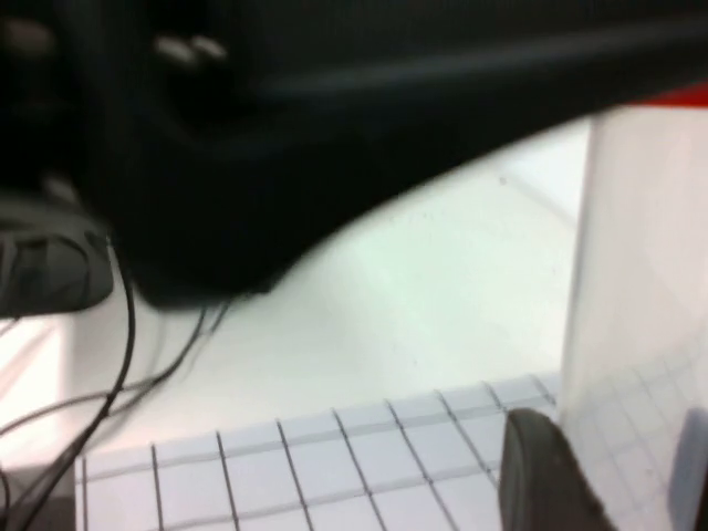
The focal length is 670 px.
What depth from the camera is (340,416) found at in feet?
1.508

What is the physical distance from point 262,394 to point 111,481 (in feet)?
0.402

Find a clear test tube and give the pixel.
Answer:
(636,278)

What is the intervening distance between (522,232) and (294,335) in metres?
0.334

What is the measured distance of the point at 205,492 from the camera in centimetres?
39.3

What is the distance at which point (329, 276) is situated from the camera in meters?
0.640

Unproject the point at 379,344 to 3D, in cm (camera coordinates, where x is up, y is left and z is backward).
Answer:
(-5.9, -2.9, -54.8)

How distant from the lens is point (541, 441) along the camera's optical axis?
9.8 centimetres

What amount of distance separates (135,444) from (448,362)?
0.797 ft

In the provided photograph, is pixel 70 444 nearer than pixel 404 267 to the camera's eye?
Yes

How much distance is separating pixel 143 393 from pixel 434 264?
1.054 ft

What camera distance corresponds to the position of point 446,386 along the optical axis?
50.5 cm

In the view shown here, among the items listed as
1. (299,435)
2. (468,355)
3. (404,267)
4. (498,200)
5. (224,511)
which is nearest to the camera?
(224,511)

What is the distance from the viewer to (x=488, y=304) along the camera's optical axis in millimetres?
617

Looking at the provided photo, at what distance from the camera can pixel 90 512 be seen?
1.235 feet

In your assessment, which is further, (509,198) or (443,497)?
(509,198)

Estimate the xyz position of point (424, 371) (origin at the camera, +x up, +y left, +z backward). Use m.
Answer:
(-0.077, -0.062, -0.521)

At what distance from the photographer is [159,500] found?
1.267 feet
